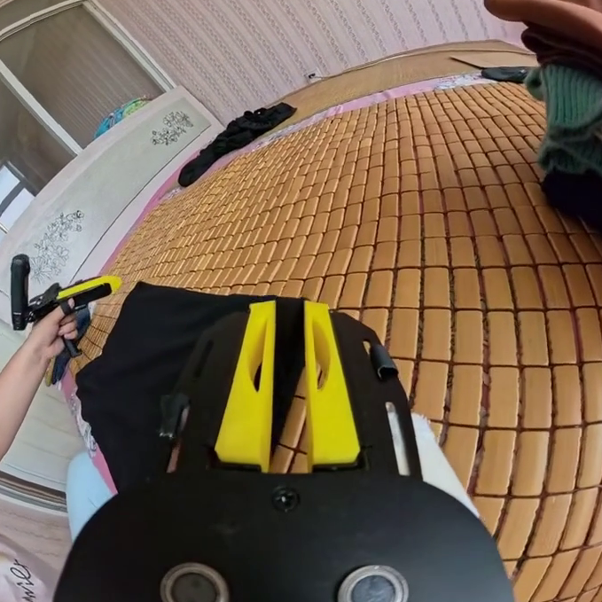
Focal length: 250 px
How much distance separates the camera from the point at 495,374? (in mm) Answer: 166 mm
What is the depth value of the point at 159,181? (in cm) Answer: 153.4 cm
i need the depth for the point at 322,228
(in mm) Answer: 392 mm
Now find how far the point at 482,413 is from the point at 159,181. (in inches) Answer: 80.9 in
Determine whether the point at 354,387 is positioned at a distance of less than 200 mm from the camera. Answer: yes
